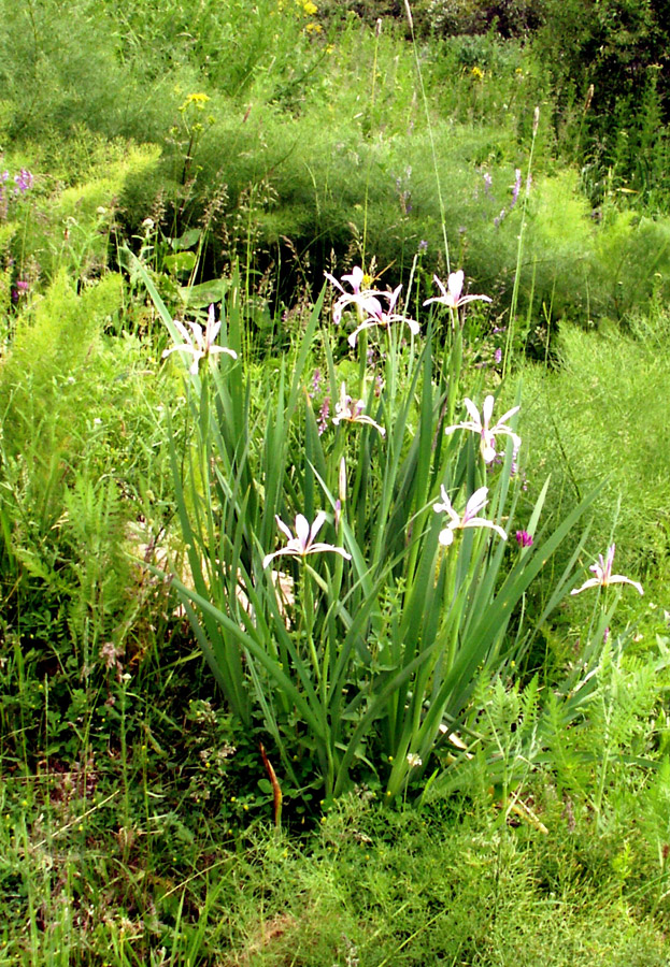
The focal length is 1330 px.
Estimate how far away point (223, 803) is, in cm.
184.1
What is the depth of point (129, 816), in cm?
178.7
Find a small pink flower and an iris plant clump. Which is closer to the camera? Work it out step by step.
Small pink flower: pixel (199, 341), depth ≈ 175.4 cm
Iris plant clump: pixel (361, 538), depth ≈ 198.5 cm
Comparison: 175.4 < 198.5
Closer to the camera: small pink flower
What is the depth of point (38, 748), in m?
1.907
